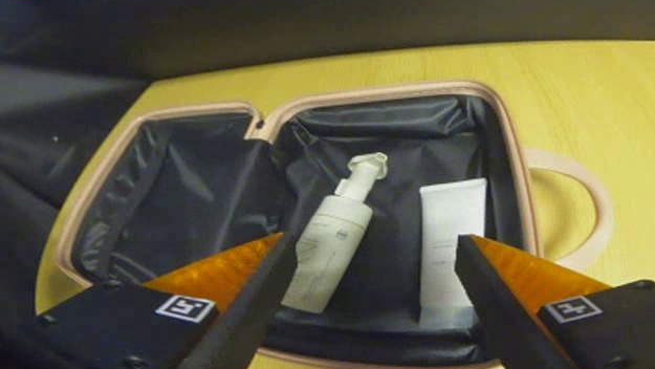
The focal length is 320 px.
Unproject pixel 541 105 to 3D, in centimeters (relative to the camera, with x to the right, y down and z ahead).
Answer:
(23.7, -9.3, 28.4)

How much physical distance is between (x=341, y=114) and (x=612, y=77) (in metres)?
0.377

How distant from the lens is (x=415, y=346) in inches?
7.39

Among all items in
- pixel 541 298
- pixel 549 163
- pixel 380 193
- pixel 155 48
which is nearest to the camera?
pixel 541 298

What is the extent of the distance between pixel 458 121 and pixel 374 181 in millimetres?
105

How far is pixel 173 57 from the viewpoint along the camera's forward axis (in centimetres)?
46.7

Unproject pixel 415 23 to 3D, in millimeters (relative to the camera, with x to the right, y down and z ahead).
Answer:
(111, -237, 354)

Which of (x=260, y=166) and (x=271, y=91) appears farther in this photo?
(x=271, y=91)

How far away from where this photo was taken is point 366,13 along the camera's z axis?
0.347 m

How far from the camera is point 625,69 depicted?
260 millimetres

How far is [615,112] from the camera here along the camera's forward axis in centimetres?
24.2

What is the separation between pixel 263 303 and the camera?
11.0 centimetres

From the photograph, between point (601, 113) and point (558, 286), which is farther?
point (601, 113)

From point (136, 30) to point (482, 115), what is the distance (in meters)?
0.539

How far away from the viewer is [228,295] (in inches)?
3.94

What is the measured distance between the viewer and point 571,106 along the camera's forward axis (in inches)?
10.60

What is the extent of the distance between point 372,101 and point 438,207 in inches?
5.26

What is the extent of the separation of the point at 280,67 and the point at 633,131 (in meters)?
0.508

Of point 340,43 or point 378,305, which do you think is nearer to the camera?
point 378,305

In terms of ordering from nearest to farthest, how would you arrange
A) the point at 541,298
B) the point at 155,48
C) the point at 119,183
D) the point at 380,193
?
the point at 541,298 → the point at 380,193 → the point at 119,183 → the point at 155,48

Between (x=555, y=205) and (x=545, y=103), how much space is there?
0.148 metres

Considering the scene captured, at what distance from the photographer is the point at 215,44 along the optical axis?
430 millimetres

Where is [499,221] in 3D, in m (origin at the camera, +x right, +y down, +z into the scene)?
(0.133, 0.038, 0.222)
